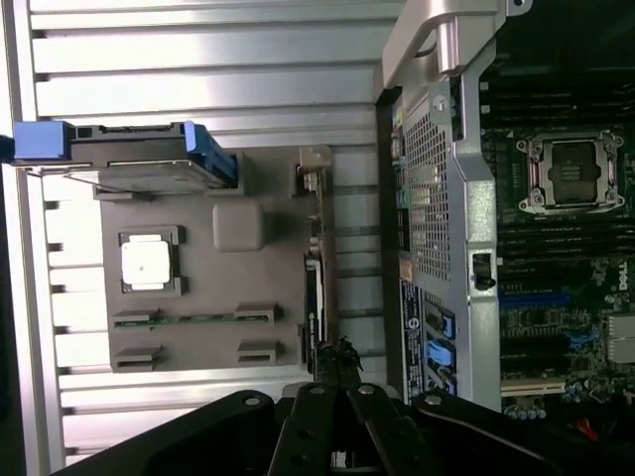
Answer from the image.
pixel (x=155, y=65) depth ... 366 millimeters.
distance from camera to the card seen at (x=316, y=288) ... 295 millimeters.
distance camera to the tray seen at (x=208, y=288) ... 369 millimeters.
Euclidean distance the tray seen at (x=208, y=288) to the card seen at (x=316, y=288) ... 126 millimeters.
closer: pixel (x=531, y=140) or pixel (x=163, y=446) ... Pixel (x=163, y=446).
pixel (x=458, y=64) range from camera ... 210 millimeters.
